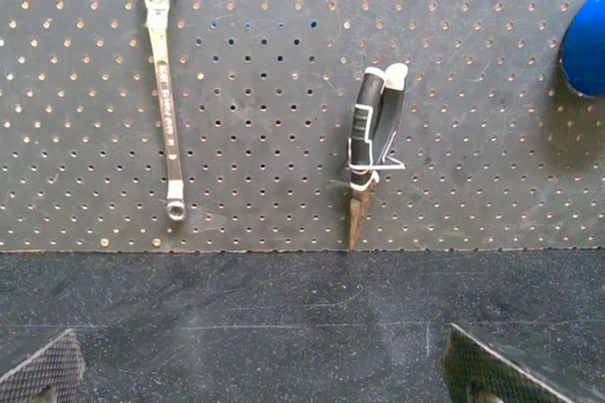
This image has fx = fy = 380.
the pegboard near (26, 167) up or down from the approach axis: Down.
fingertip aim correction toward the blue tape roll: 9.4 inches right, 2.5 inches up.
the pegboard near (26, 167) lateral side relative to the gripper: Left.
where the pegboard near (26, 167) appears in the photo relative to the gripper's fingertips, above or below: Above.
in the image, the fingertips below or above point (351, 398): Above.
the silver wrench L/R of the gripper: Left.
